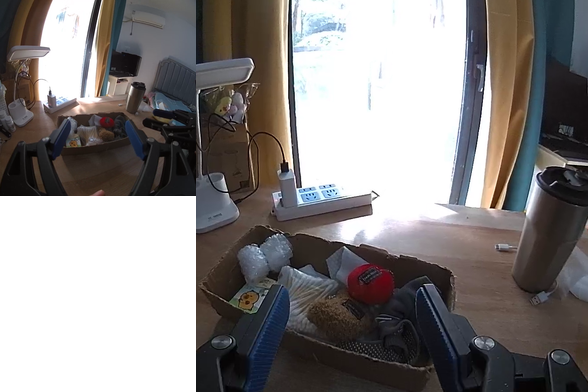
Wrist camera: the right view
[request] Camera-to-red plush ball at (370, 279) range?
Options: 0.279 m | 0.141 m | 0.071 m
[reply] 0.279 m
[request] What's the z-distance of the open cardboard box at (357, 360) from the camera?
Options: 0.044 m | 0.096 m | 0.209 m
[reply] 0.209 m
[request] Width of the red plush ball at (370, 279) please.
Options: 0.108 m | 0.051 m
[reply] 0.051 m
